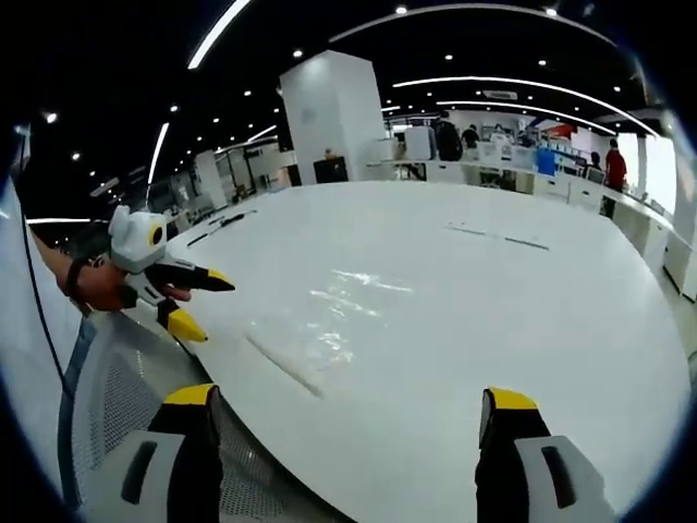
> Depth reading at pixel (527, 357) in mm? Roughly is fine.
198
> From the camera's point of view, which is nearer: pixel (236, 326) or pixel (198, 359)?
pixel (198, 359)
> How much further away from here is pixel (179, 255) than pixel (503, 276) in mm? Roughly is fine.
455
> camera to pixel (173, 363) distance pls
Report lengths in mm. Roughly is fine.
248
> Looking at this photo, what's the depth of pixel (496, 217) in mm? Roughly is fine.
561
